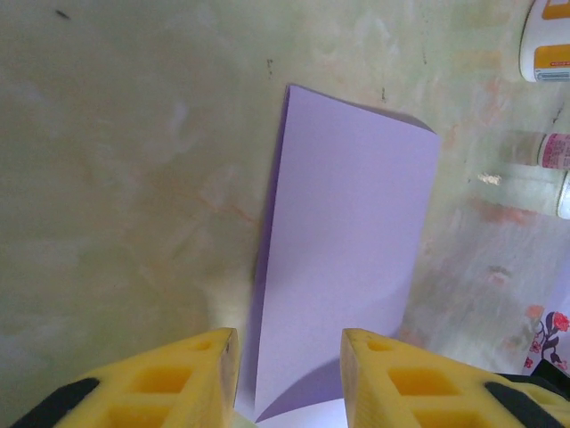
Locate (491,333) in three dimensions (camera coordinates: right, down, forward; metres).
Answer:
(0.207, 0.121, 0.348)

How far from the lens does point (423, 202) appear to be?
167mm

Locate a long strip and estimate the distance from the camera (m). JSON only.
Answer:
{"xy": [347, 259], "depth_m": 0.135}

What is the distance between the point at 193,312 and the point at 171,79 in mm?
58

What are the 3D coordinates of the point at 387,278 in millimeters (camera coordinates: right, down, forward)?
(47, 30, 161)

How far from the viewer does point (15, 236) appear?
6.2cm

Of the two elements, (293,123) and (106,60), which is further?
(293,123)

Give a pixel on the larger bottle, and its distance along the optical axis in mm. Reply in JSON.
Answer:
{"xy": [548, 40], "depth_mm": 191}

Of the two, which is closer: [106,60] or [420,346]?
[106,60]

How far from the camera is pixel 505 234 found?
11.29 inches

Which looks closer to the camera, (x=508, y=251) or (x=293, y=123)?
(x=293, y=123)

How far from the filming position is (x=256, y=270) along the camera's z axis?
0.104 meters

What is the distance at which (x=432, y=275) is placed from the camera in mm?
201

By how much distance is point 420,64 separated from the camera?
13.6 cm

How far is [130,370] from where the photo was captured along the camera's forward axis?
0.225ft

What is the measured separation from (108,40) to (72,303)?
0.052 m

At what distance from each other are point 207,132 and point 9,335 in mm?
56

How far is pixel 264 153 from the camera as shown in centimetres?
9.5

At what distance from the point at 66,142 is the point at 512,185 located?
0.963 ft
